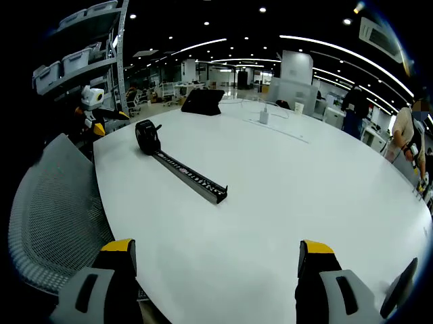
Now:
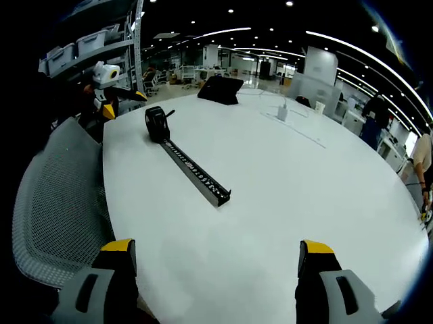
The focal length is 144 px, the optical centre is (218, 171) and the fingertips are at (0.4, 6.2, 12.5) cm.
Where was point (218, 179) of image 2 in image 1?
[212, 180]
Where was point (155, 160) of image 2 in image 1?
[148, 170]
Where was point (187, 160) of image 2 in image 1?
[181, 167]
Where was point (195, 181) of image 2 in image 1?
[191, 184]
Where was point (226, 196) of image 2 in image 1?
[224, 192]
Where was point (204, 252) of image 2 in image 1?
[204, 252]
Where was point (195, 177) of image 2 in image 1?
[191, 181]
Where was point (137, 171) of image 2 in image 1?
[132, 181]
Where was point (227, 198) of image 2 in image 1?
[224, 194]
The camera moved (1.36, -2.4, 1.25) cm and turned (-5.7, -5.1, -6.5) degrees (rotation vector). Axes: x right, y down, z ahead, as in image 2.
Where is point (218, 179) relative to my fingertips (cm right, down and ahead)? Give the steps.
Same point in image 1: (212, 180)
Lens distortion: small
With the camera's turn undone = (212, 180) rotated by (5.7, 5.1, 6.5) degrees = (225, 166)
Parallax in y = 166 - 179 = -13 px
Pixels from centre = 166 - 171 = -5 px
Depth = (focal length · move down - pixels from centre · move ahead) / parallax = (144 · (-2.4) - (-5) · 1.25) / (-13) = (-345.6 - (-6.25)) / (-13) = -339.35 / (-13) = 26.1 cm
Right of the camera = (x - centre x) · depth / focal length = (218 - 218) · 26.1 / 144 = 0.0 cm
Down from the camera = (y - centre y) · depth / focal length = (179 - 171) · 26.1 / 144 = 1.5 cm
Offset = (right, down, depth) - fingertips = (0.0, 1.5, 26.1) - (0.4, 6.2, 12.5) = (-0.4, -4.7, 13.6) cm
Between the fingers? no
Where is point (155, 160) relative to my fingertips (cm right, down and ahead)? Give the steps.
Same point in image 1: (148, 170)
Lens distortion: small
With the camera's turn undone = (148, 170) rotated by (5.7, 5.1, 6.5) degrees = (164, 149)
Parallax in y = 149 - 160 = -11 px
Pixels from centre = 149 - 171 = -22 px
Depth = (focal length · move down - pixels from centre · move ahead) / parallax = (144 · (-2.4) - (-22) · 1.25) / (-11) = (-345.6 - (-27.5)) / (-11) = -318.1 / (-11) = 28.9 cm
Right of the camera ≈ -13.6 cm
Down from the camera ≈ -2.2 cm
Offset = (right, down, depth) - fingertips = (-13.6, -2.2, 28.9) - (0.4, 6.2, 12.5) = (-14.0, -8.4, 16.4) cm
Between the fingers? no
